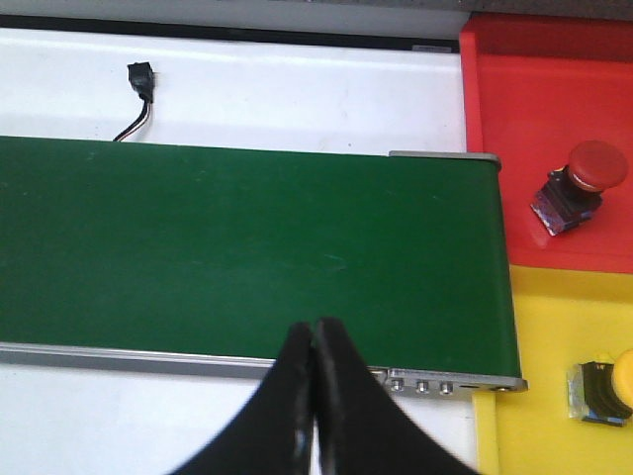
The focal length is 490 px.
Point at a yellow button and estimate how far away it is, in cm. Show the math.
Location: (623, 368)
Edges: (622, 353), (622, 401)
Size in pixels = 401 − 353 = 48 px
Physical size ≈ 2.7 cm
Depth = focal length × physical size / size in pixels = 490 × 2.7 / 48 = 27.6 cm
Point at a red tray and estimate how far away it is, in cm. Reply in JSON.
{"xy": [548, 81], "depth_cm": 47.1}
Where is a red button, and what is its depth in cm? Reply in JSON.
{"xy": [598, 167], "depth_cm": 33.5}
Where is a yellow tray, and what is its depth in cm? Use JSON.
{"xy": [575, 316], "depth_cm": 36.4}
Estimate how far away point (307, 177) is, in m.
0.34
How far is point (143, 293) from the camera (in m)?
0.31
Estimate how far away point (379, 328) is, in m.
0.30
